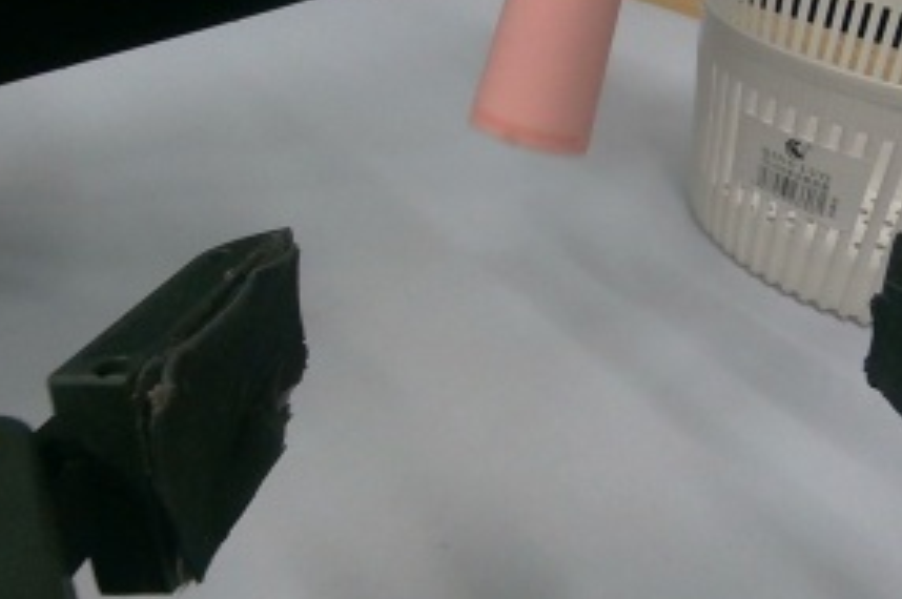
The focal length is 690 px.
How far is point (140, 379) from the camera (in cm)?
6.1
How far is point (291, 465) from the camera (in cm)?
22.5
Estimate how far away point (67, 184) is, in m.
0.363
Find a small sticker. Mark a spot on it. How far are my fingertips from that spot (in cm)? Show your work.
Where the fingertips would meet: at (570, 269), depth ≈ 11.2 cm
Small sticker: at (815, 178), depth ≈ 23.3 cm
Ahead = object depth - fingertip depth = 23.3 - 11.2 = 12.1 cm
Right of the fingertips ≈ 9.3 cm
Down from the fingertips ≈ -2.4 cm
Straight-line distance = √(ahead² + right² + down²) = √(12.1² + 9.3² + (-2.4)²) = 15.4 cm
